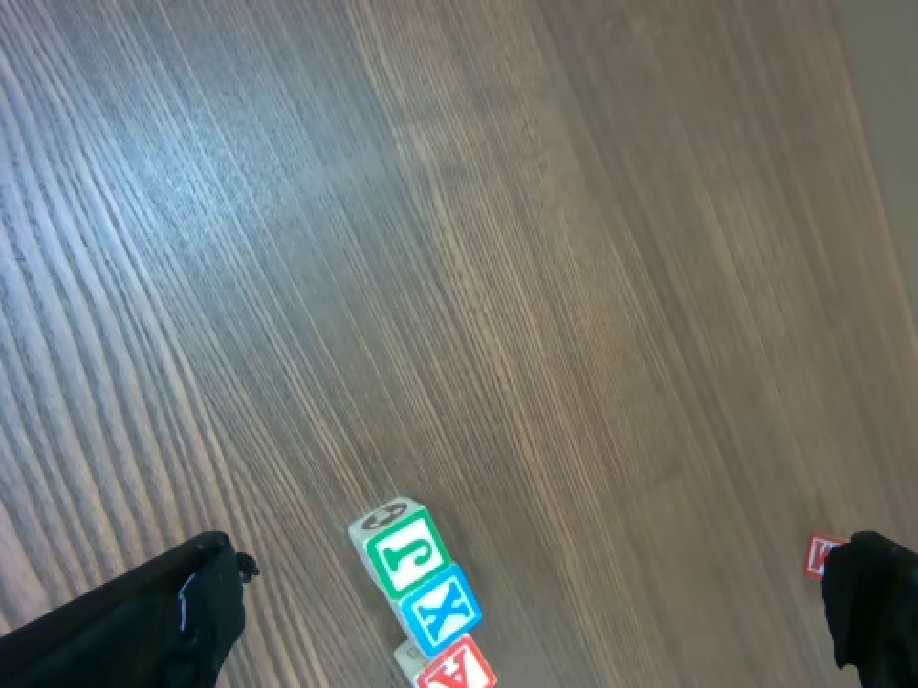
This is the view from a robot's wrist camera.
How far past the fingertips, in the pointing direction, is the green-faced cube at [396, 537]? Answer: 12 centimeters.
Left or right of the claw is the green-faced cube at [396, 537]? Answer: Left.
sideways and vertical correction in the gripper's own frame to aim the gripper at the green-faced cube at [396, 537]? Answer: Left by 6 centimeters, down by 11 centimeters.
